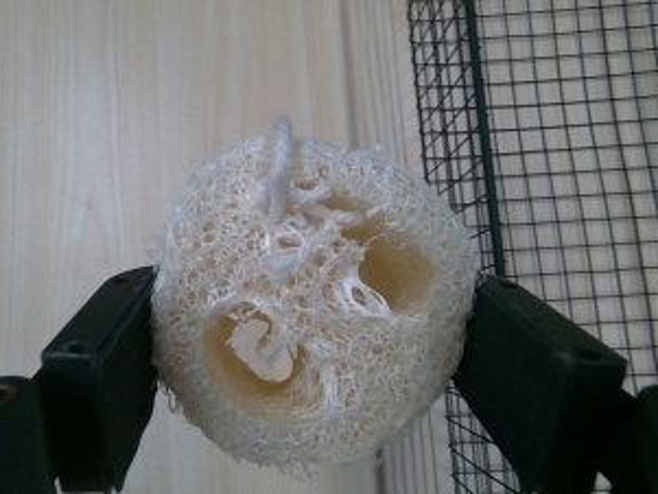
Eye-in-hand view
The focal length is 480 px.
How wide does the pale loofah sponge measure? Measure in inches. Just the number.
2.0

